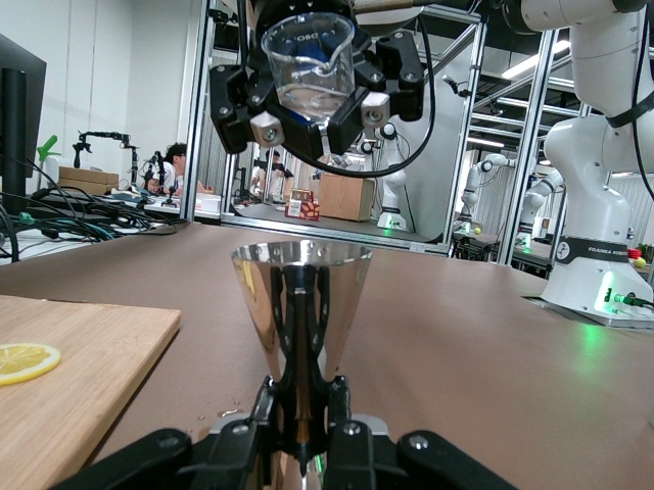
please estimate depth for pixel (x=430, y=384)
37.1 cm, roughly.
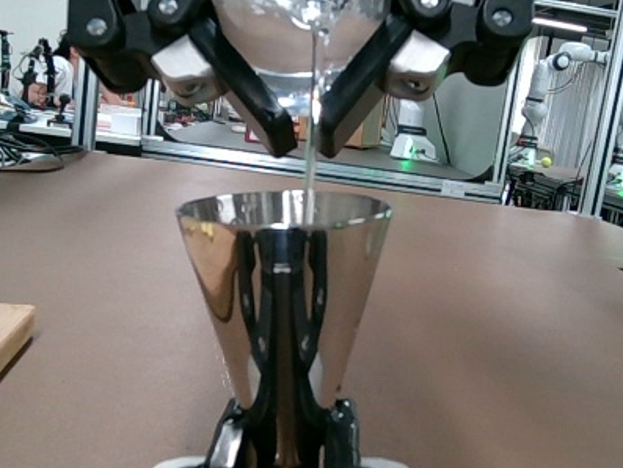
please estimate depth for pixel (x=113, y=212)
76.9 cm, roughly.
